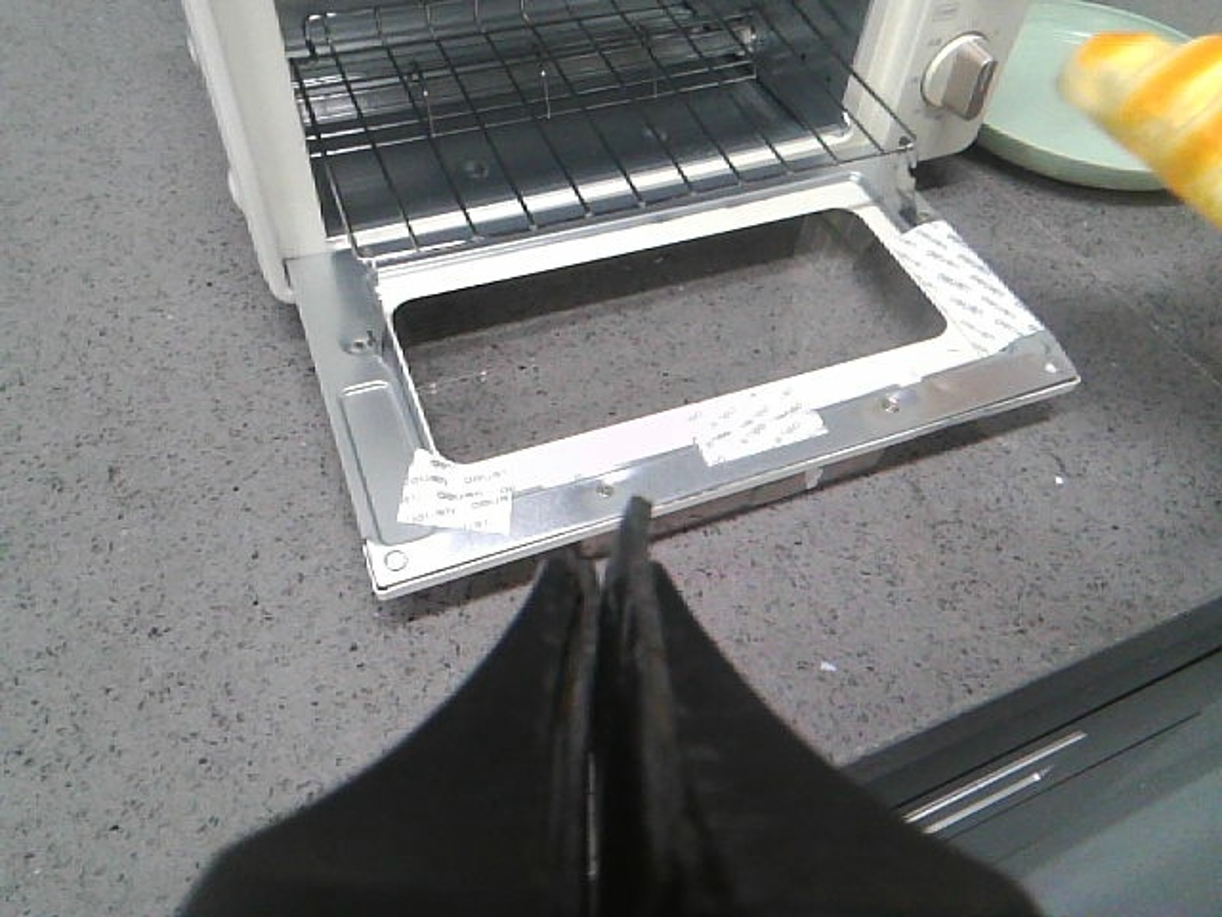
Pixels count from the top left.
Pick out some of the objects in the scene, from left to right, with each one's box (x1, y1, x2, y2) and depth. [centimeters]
1. white toaster oven: [185, 0, 1077, 596], 40.2 cm
2. light green plate: [980, 0, 1188, 191], 55.8 cm
3. yellow object: [1060, 32, 1222, 227], 31.7 cm

